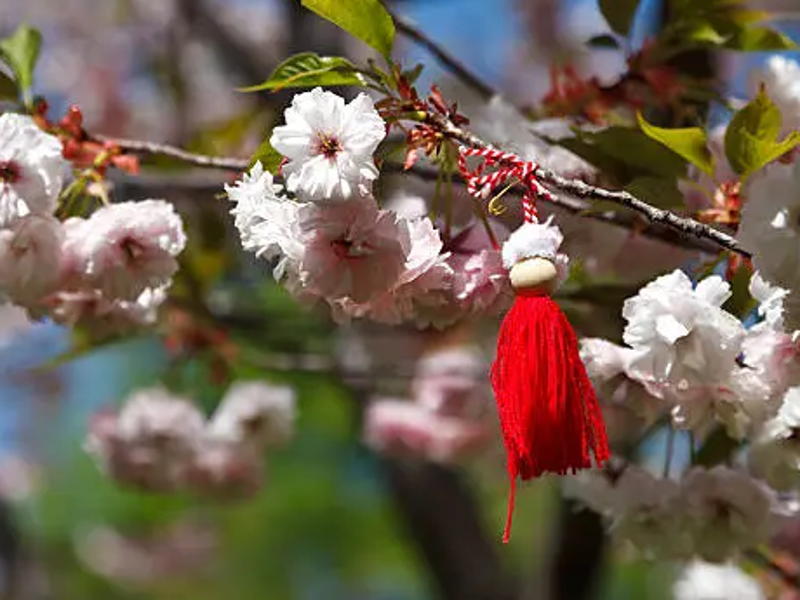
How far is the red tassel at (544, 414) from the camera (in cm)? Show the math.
Edges: (534, 289), (505, 541)
Actual size ≈ 8.1 cm
Apparent size = sqrt((534 - 505)^2 + (541 - 289)^2) = 254 px
Focal length ≈ 4840 px
Distance = focal length * actual size / apparent size = 4840 * 8.1 / 254 = 154.3 cm
